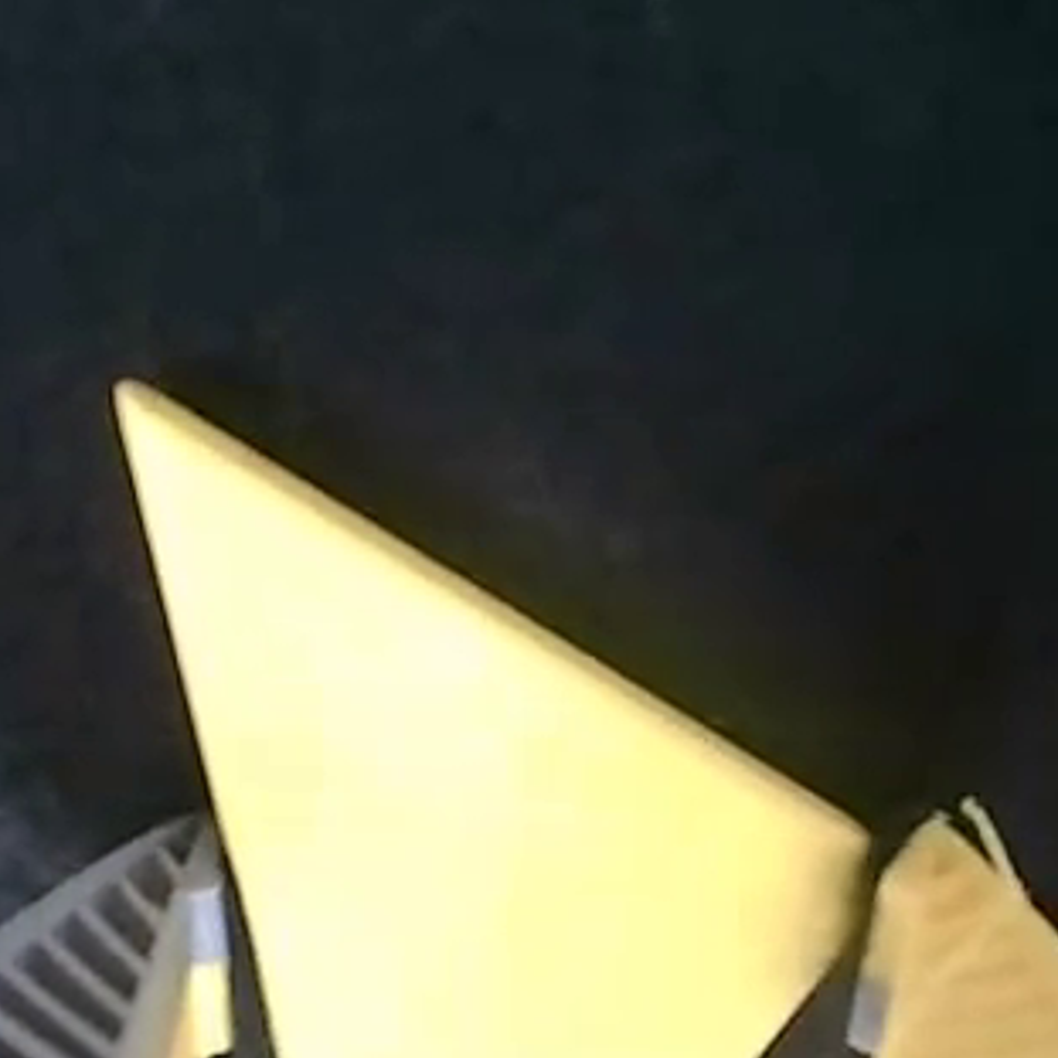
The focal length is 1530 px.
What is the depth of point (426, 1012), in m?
0.123
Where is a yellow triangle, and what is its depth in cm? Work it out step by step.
Location: (539, 910)
Edge pixels: (249, 923), (797, 788)
Span in pixels = √((797 − 249)² + (923 − 788)²) = 564 px
Physical span ≈ 4.4 cm
Distance = focal length × physical span / span in pixels = 1530 × 4.4 / 564 = 11.9 cm
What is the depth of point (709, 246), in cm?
10.0
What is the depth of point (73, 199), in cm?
9.7
